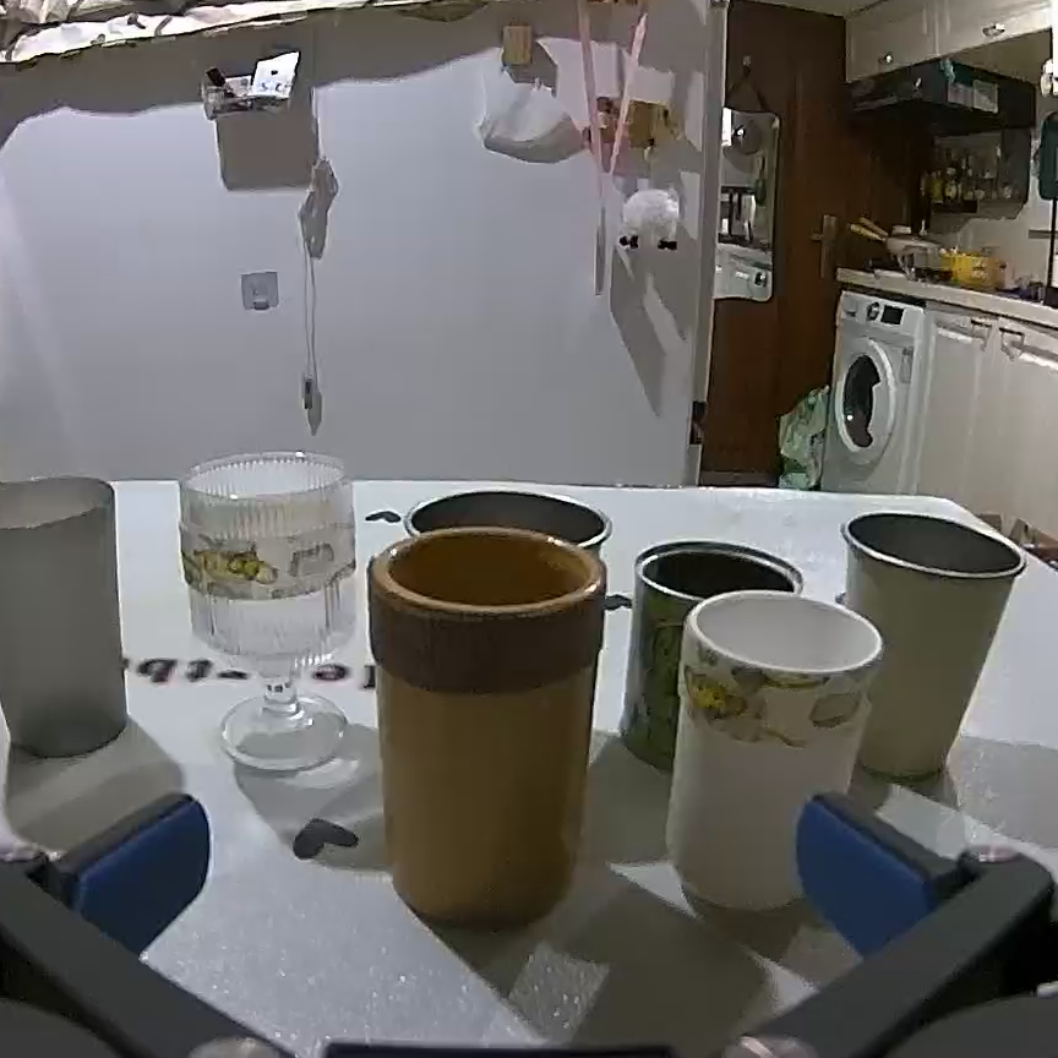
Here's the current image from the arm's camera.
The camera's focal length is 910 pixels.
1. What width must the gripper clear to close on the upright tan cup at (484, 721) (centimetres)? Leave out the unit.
6.6
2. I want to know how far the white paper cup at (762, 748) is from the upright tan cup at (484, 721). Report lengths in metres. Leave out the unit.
0.084
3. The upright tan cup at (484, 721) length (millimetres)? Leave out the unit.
135
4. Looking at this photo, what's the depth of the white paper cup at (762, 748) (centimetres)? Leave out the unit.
26.4
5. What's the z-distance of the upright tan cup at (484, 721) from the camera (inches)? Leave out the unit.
10.3
